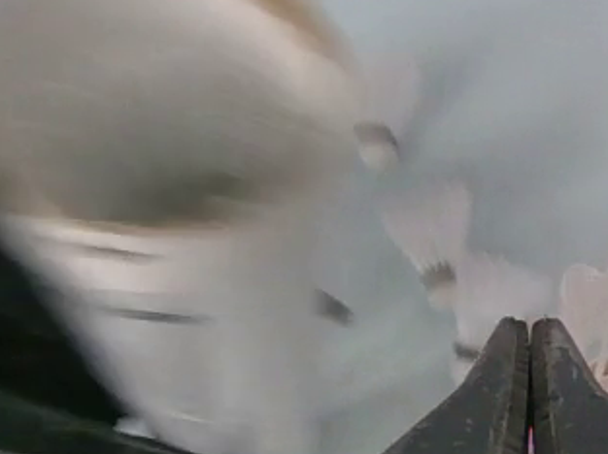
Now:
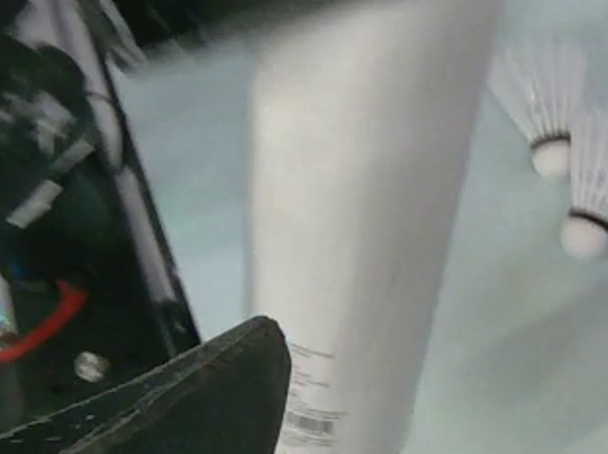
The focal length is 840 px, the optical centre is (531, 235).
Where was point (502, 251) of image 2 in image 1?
[402, 388]
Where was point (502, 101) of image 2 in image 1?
[398, 243]
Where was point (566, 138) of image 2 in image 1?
[452, 279]
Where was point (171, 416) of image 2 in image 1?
on the gripper
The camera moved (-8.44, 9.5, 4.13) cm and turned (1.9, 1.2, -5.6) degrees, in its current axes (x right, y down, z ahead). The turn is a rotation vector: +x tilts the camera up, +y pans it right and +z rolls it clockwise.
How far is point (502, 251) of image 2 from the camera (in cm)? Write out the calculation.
Same point in image 1: (402, 388)
Lens distortion: small
Corrected for the turn = (402, 388) rotated by (-1.9, -1.2, 5.6) degrees = (367, 403)
Parallax in y = 403 - 251 = 152 px
Pixels from centre = 403 - 235 = 168 px
Depth = (focal length * move down - pixels from centre * move ahead) / parallax = (840 * 9.5 - 168 * 4.13) / 152 = (7980 - 693.84) / 152 = 7286.16 / 152 = 47.9 cm
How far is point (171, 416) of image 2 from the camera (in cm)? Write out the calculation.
Same point in image 1: it moves with the camera, so can't triangulate
Depth ~ 10.5 cm
